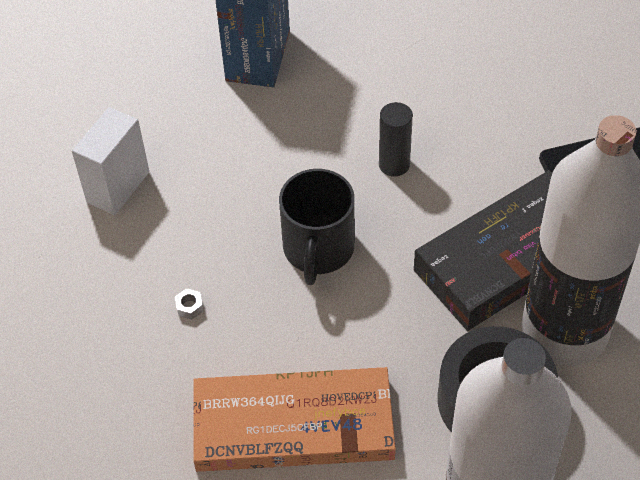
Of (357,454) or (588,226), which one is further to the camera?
(357,454)

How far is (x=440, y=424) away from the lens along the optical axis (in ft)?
4.040

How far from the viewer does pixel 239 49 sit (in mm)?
1437

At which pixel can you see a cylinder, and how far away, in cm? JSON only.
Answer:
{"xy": [395, 139], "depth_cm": 134.9}

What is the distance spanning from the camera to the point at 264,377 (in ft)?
4.062

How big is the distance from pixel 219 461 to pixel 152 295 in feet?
0.698

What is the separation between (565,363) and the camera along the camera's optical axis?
4.138ft

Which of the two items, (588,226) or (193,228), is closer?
(588,226)

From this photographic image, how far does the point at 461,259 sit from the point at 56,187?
0.452 metres

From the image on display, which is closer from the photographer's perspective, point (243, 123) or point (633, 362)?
point (633, 362)

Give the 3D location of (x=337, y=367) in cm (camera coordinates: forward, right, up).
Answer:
(126.9, 1.7, -12.6)

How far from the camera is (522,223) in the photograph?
1315mm

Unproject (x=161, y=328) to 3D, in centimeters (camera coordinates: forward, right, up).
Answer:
(130.0, -16.1, -9.0)

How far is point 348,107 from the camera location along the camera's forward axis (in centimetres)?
146.1

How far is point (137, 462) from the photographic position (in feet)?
3.990

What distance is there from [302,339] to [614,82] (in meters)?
0.489

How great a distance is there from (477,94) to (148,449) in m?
0.558

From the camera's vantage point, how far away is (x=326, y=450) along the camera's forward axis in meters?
1.193

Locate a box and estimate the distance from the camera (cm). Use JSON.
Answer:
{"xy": [292, 419], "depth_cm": 121.2}
